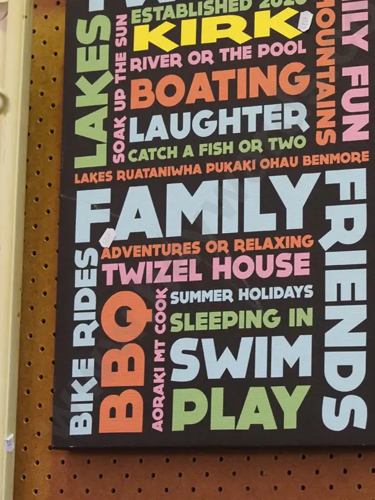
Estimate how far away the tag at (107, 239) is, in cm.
195.4
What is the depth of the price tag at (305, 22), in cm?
190.2
